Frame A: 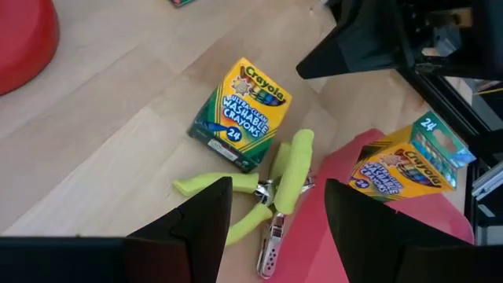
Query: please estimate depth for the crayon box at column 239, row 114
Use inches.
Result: 9.9in
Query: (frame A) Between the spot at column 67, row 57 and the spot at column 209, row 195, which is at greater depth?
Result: the spot at column 67, row 57
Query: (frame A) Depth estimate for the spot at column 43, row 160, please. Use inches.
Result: 7.4in
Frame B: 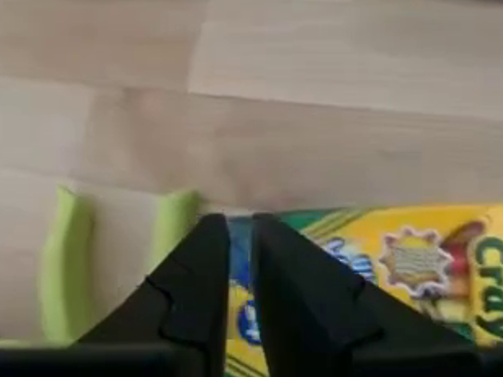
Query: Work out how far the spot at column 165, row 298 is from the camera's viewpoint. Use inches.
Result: 2.8in
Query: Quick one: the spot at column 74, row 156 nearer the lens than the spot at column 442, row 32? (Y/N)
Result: N
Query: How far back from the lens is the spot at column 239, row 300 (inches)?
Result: 7.5in
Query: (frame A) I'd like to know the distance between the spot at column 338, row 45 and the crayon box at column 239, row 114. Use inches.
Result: 4.3in
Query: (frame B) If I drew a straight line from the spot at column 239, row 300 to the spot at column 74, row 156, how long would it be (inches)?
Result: 4.4in
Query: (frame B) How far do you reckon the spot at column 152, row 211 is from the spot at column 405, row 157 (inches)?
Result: 4.2in
